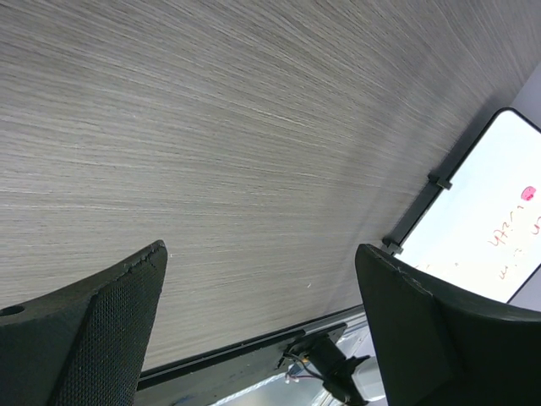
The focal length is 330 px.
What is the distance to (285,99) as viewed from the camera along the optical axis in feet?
0.986

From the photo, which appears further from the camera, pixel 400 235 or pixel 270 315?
pixel 400 235

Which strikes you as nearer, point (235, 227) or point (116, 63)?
point (116, 63)

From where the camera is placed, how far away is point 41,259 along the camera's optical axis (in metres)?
0.241

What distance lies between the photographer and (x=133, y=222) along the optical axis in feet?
0.892

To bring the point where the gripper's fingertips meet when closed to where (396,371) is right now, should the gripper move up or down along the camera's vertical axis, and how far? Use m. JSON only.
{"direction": "down", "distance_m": 0.035}

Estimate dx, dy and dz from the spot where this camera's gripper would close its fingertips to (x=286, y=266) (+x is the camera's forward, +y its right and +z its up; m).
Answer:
(0.313, 0.025, -0.067)

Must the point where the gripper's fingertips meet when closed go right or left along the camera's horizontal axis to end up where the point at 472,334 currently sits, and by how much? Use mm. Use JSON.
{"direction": "right", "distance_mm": 44}

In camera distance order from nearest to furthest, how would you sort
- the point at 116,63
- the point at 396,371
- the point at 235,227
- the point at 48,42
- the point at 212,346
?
the point at 396,371 < the point at 48,42 < the point at 116,63 < the point at 235,227 < the point at 212,346

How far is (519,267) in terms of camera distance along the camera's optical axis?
664 millimetres

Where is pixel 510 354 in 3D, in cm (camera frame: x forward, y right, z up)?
(5.7, 4.2, -2.6)

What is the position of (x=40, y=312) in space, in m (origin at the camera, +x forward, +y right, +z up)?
(0.073, -0.051, -0.024)

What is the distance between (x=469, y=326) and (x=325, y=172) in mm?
338

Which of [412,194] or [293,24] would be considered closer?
[293,24]

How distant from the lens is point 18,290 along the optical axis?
0.797ft

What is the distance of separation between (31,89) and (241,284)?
0.303 m

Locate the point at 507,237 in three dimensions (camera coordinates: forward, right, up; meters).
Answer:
(0.640, 0.461, -0.063)

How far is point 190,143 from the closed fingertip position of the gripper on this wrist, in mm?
147

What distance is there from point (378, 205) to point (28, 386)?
523 millimetres

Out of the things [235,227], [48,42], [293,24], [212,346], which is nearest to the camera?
[48,42]

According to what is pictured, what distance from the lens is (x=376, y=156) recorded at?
17.73 inches

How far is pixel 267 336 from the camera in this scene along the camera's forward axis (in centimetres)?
55.2

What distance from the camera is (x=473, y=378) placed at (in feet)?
0.222

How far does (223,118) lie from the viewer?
0.272m

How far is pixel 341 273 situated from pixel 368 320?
482 millimetres

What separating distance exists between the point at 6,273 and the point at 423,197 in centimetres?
61.2

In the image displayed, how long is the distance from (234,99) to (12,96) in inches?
5.71
